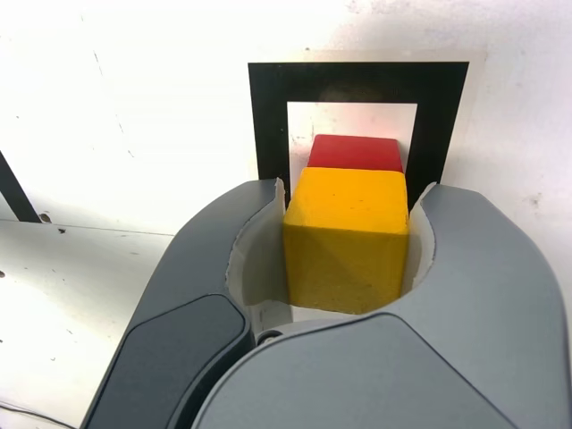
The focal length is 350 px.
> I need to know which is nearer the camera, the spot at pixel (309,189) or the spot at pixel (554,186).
The spot at pixel (309,189)
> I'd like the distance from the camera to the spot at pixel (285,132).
About 7.1 inches
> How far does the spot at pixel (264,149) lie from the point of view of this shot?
About 7.4 inches
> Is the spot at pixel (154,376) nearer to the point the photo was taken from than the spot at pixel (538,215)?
Yes
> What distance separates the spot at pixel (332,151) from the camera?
About 6.3 inches
